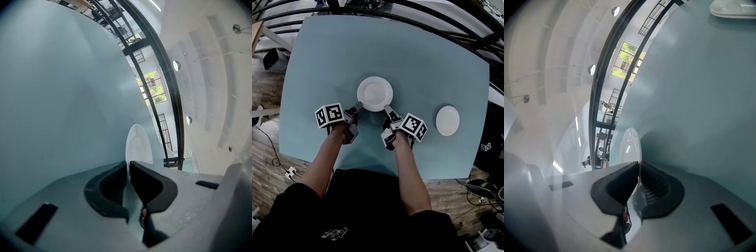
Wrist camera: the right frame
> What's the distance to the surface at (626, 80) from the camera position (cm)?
About 54.3 cm from the camera.
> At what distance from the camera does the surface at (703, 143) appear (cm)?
Roughly 5.1 cm from the viewpoint.
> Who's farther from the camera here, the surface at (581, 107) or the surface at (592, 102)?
The surface at (581, 107), I'd say.
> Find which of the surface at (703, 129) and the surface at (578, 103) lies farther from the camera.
The surface at (578, 103) is more distant.
